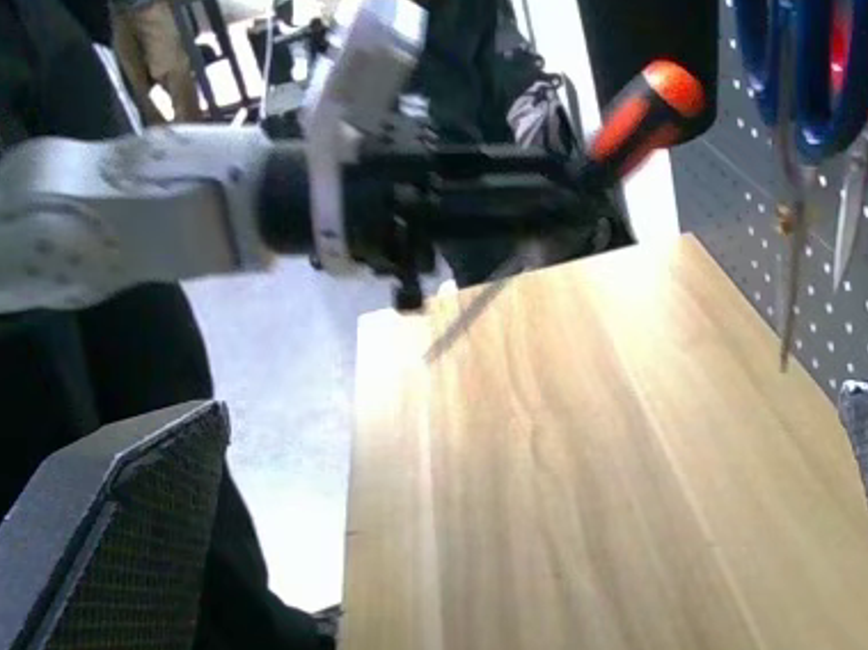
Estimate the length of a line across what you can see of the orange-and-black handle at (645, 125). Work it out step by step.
True size ~ 2.8 cm
Edges: (617, 97), (667, 147)
Apparent size = sqrt((667 - 617)**2 + (147 - 97)**2) = 71 px
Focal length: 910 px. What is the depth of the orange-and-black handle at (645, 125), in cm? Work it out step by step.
Distance = focal length * true size / apparent size = 910 * 2.8 / 71 = 35.9 cm
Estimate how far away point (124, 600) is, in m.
0.072
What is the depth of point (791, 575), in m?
0.410
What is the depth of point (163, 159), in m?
0.365
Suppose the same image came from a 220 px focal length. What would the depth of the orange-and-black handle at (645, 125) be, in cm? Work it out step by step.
Distance = focal length * true size / apparent size = 220 * 2.8 / 71 = 8.7 cm
